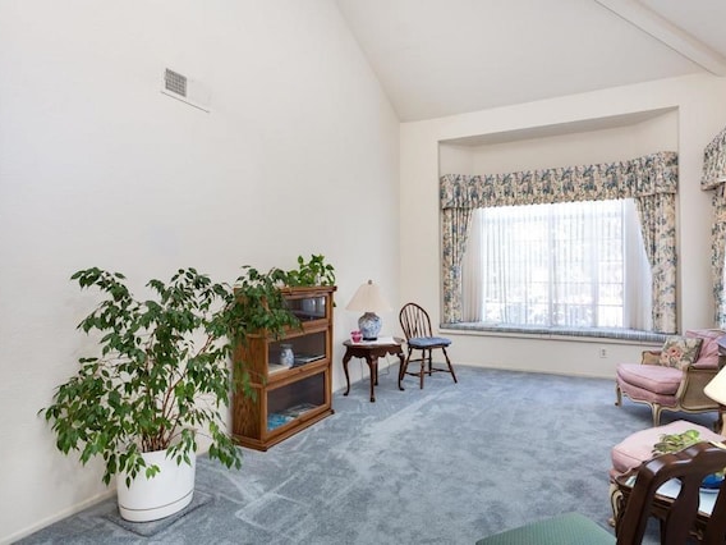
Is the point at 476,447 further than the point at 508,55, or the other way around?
the point at 508,55

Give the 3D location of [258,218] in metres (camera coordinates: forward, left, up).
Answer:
(3.66, 0.84, 0.44)

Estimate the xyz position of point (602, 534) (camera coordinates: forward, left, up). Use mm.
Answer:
(1543, -848, -924)

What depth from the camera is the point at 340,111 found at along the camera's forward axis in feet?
15.8

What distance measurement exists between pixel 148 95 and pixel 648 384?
420 centimetres

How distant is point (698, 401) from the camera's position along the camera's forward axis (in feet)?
11.1

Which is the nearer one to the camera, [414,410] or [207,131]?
[207,131]

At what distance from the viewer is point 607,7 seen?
411cm

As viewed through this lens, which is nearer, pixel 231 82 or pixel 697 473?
pixel 697 473

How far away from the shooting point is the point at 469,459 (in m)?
2.93

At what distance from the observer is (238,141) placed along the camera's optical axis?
11.4ft

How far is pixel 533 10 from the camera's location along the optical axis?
173 inches

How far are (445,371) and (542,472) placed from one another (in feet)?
8.71

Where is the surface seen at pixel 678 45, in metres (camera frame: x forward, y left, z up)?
(4.21, -3.06, 2.20)

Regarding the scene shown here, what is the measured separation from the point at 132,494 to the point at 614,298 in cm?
529

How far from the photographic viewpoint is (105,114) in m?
2.56

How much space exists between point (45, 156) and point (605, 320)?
5675 mm

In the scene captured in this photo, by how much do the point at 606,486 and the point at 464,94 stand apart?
457cm

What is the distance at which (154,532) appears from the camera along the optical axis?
218 centimetres

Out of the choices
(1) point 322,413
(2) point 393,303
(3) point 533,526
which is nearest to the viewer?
(3) point 533,526

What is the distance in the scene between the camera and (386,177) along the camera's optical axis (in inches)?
229

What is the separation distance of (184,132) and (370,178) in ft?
8.80

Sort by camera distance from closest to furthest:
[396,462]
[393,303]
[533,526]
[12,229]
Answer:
[533,526]
[12,229]
[396,462]
[393,303]
